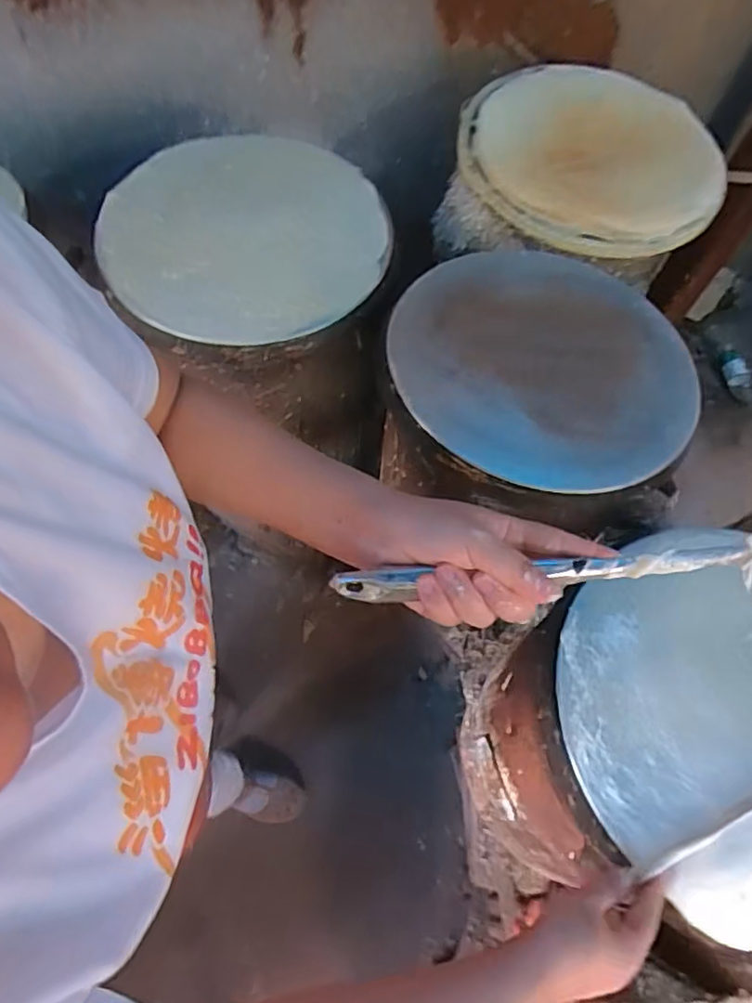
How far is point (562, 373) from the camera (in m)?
0.694
